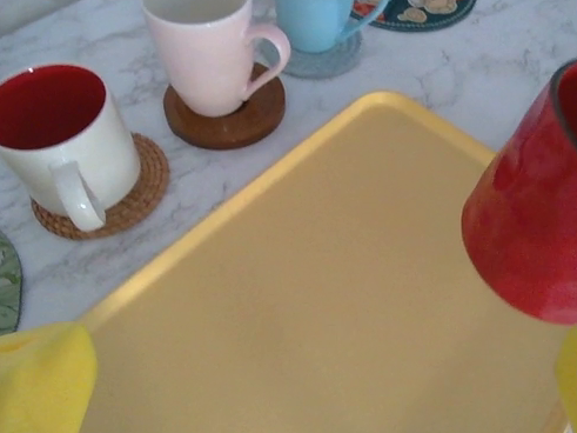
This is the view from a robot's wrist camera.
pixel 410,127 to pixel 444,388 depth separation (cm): 12
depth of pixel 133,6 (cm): 51
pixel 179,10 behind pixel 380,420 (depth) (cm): 9
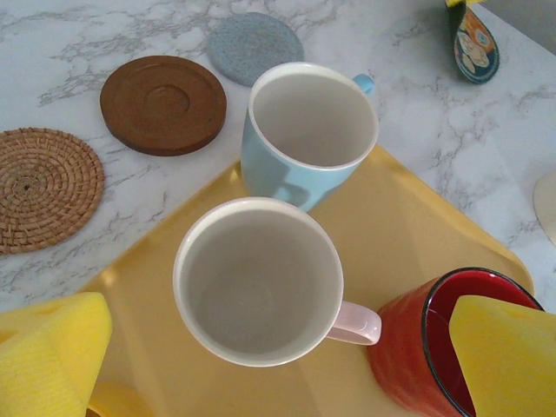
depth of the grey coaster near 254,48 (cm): 36
